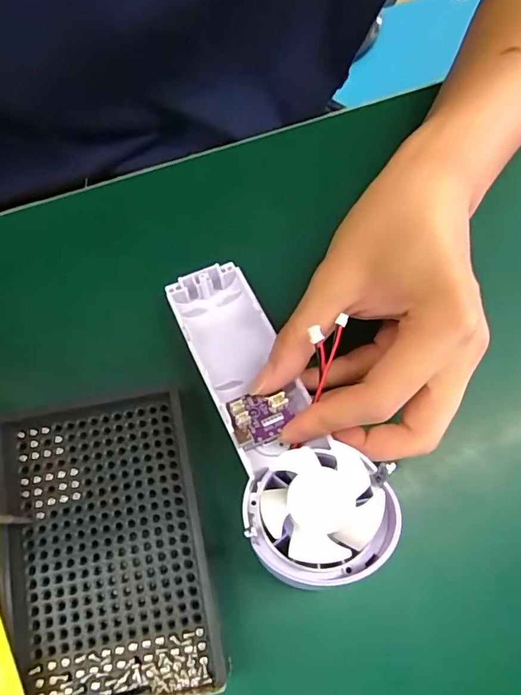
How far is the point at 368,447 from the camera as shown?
0.21 meters

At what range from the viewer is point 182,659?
183mm

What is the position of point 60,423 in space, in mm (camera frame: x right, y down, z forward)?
(-100, 40, 227)

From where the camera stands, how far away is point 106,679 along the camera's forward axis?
0.587ft

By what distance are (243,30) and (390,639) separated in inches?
19.27

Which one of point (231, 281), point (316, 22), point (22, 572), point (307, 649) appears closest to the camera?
point (22, 572)

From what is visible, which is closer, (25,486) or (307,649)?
(25,486)

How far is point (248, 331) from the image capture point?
0.827ft

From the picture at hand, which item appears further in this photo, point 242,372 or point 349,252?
point 242,372

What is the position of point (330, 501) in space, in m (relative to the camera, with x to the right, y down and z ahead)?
(0.028, 0.063, 0.179)

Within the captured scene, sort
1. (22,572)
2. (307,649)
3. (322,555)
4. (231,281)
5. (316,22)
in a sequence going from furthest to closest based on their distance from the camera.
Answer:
(307,649)
(316,22)
(231,281)
(22,572)
(322,555)

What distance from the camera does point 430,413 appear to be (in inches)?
7.86

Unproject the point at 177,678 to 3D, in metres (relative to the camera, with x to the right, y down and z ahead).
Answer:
(-0.036, 0.143, 0.179)

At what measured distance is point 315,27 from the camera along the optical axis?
0.31 m

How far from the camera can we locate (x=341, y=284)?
0.678 ft

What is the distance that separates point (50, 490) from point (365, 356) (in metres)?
0.17

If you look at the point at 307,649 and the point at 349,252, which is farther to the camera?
the point at 307,649

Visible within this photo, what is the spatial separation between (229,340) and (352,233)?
0.274 feet

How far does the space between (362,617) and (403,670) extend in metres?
0.07

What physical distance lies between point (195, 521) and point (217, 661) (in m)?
0.06

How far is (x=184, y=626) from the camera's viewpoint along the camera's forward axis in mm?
189

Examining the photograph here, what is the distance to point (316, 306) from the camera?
211 mm

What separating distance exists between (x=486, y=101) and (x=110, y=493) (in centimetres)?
25.7
